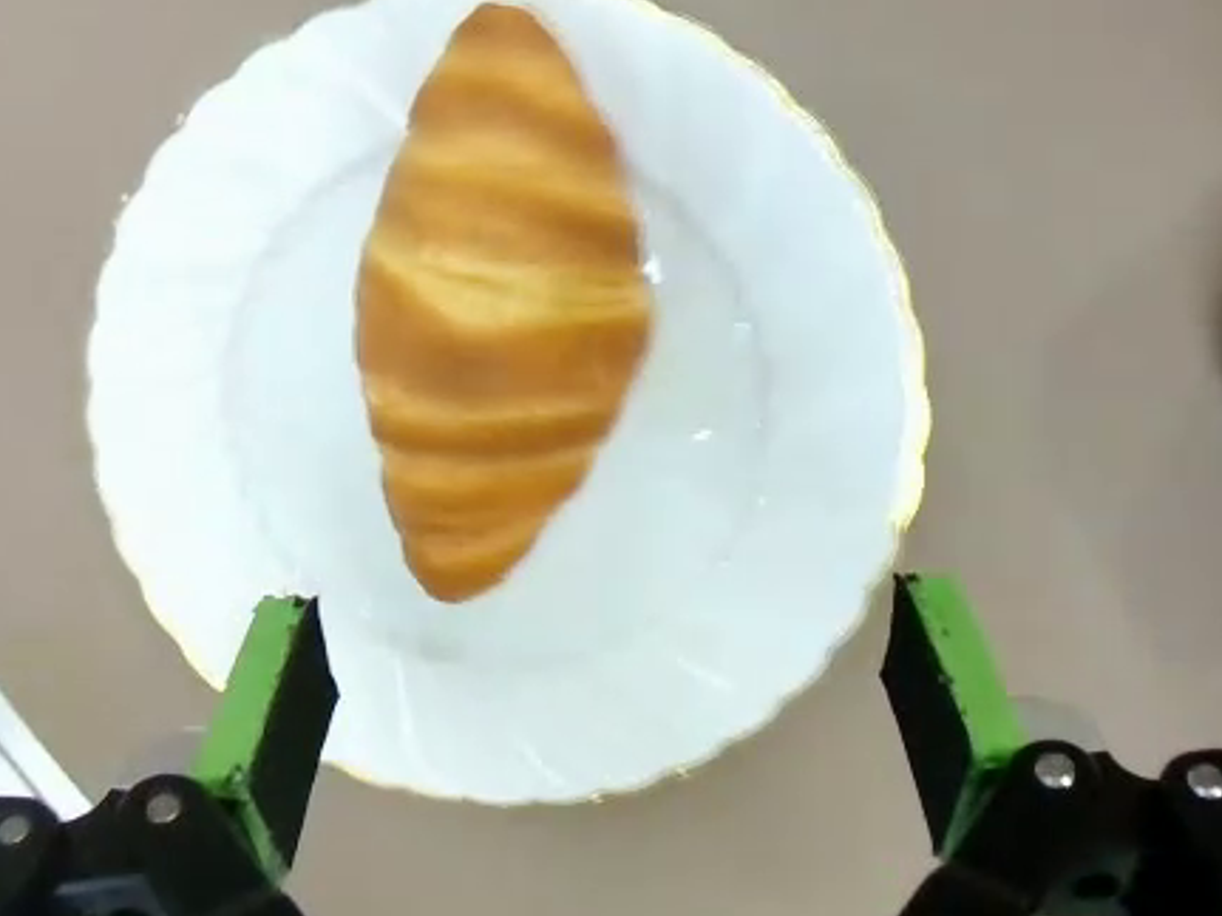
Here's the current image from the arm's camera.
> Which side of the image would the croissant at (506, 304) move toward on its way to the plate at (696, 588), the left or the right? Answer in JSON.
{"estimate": "right"}
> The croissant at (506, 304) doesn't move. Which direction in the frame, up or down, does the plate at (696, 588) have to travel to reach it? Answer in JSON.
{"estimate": "up"}
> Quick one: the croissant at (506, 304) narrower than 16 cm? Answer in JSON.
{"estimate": true}
